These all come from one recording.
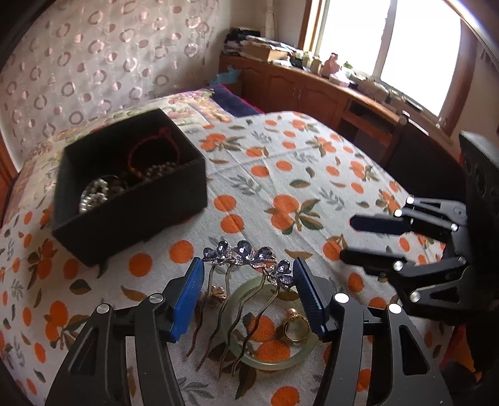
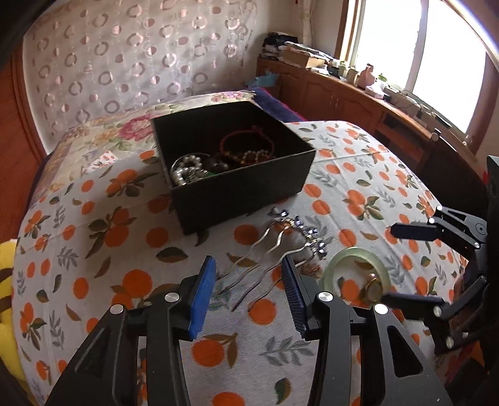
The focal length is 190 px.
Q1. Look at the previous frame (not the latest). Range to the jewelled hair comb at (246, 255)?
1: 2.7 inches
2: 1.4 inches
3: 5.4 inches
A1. 3

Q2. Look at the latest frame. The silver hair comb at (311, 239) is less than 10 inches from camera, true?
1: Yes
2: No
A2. 1

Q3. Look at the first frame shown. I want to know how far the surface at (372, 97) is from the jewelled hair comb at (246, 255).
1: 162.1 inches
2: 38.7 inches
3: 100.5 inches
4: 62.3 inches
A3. 4

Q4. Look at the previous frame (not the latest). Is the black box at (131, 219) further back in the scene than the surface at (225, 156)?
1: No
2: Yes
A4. 1

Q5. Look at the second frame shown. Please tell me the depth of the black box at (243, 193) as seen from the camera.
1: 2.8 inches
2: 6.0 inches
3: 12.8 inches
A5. 2

